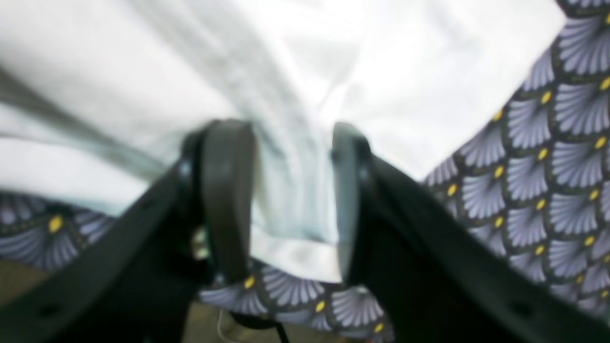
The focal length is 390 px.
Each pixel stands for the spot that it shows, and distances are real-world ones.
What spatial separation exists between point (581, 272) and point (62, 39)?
0.28 metres

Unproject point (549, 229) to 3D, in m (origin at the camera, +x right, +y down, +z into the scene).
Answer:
(0.134, 0.032, 0.219)

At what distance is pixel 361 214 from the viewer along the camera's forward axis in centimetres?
8.7

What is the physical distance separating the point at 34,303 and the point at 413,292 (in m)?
0.06

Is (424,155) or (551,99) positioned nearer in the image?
(424,155)

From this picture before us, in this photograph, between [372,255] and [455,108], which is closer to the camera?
[372,255]

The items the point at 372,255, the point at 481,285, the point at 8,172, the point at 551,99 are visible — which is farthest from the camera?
the point at 551,99

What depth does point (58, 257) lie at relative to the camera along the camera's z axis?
5.32 inches

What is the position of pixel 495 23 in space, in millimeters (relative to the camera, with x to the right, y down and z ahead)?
(60, -47, 126)

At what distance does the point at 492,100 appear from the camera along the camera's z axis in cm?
13.3

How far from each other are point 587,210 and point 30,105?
26.3cm

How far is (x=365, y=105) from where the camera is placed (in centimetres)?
13.0

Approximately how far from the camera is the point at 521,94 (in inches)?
7.17

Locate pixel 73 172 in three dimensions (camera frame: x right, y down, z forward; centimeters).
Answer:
(-7.2, 0.0, 11.8)

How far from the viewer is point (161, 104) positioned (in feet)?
0.33

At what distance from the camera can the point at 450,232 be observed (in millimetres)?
73

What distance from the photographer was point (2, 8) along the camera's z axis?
8.8 cm

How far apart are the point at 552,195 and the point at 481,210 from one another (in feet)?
0.14

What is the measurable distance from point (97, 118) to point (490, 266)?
0.10m

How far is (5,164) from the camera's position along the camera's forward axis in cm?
11.3

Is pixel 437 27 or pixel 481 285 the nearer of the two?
pixel 481 285

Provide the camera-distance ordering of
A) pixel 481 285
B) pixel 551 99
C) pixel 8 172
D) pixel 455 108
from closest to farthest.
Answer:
pixel 481 285 < pixel 8 172 < pixel 455 108 < pixel 551 99

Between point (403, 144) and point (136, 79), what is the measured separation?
0.09 m
